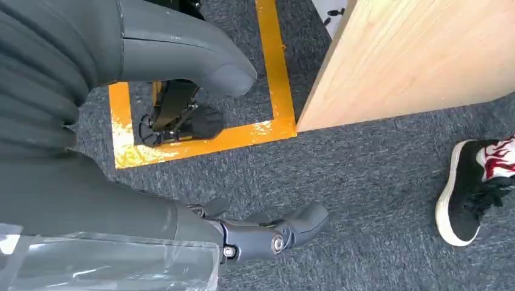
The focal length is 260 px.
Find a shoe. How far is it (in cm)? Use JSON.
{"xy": [474, 193], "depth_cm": 62.6}
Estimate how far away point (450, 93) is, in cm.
60.6
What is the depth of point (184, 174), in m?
0.755
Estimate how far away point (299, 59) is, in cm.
80.3
